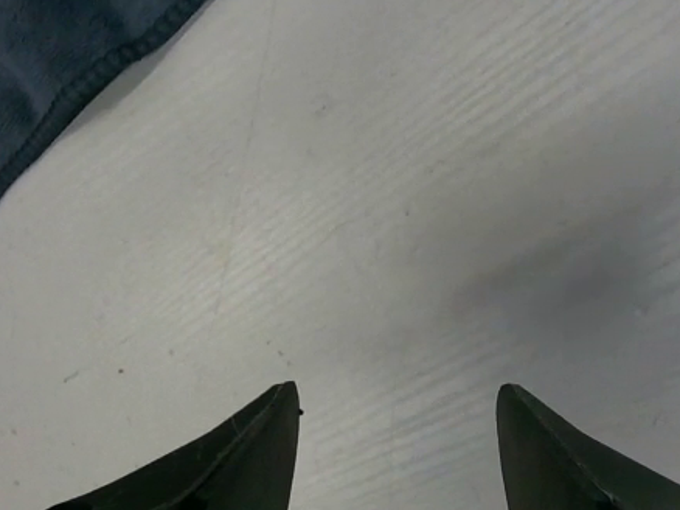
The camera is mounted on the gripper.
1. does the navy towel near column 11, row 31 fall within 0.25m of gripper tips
yes
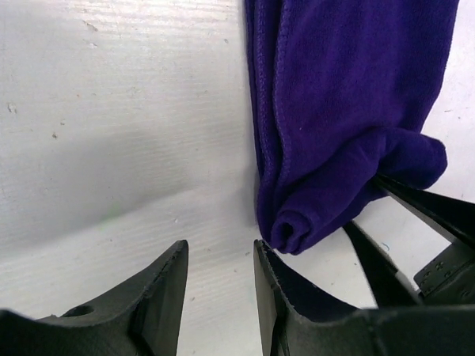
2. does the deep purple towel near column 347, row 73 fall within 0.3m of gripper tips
yes
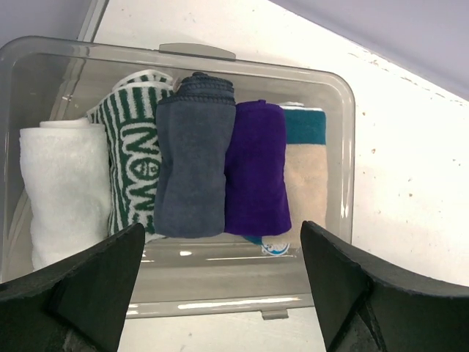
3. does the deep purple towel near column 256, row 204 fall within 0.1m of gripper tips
no
